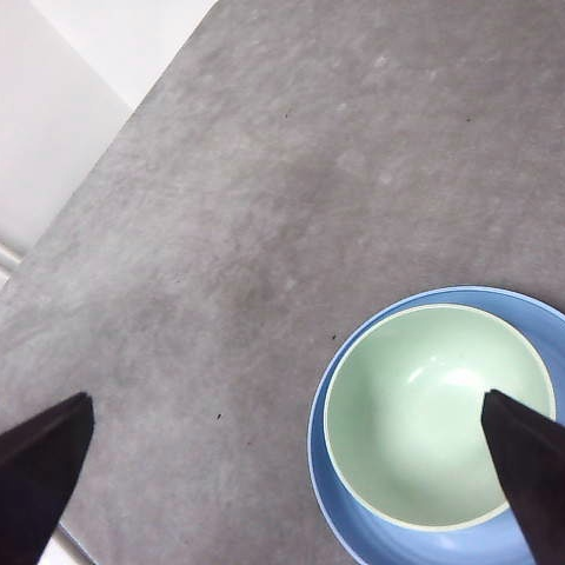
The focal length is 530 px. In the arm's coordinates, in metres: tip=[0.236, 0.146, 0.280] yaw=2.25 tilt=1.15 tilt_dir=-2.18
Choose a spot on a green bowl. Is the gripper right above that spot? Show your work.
Green bowl: pixel (407, 446)
Going straight down, the gripper lands: below the picture
Offset right in the picture ~ -0.053 m
Offset up in the picture ~ 0.090 m
Picture right, in the arm's axes = (cos(yaw), sin(yaw)) = (cos(2.25), sin(2.25)) = (-0.628, 0.778)
Picture up, in the arm's axes = (-sin(yaw), cos(yaw)) = (-0.778, -0.628)
Move = offset right * picture right + offset up * picture up = -0.053 * (-0.628, 0.778) + 0.090 * (-0.778, -0.628) = (-0.037, -0.098) m
Goal = tip + move = (0.236, 0.146) + (-0.037, -0.098) = (0.199, 0.048) m
Length of the move = sqrt((-0.037)**2 + (-0.098)**2) = 0.105 m
Lined up (within 0.02 m)? 0.105 >= 0.02, so no
